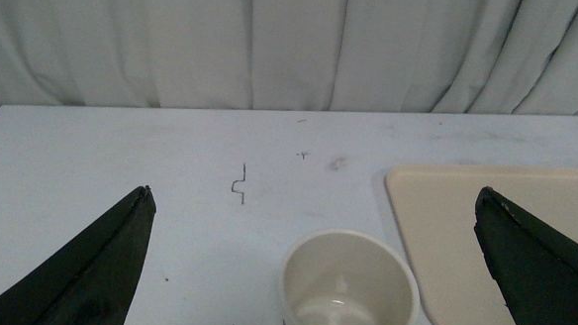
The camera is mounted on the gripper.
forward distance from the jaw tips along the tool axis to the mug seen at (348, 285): 142 mm.
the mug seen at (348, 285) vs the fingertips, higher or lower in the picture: Lower.
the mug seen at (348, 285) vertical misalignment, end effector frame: Down 238 mm.
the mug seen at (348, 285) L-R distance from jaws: Right 60 mm.
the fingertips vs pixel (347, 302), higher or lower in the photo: Higher.
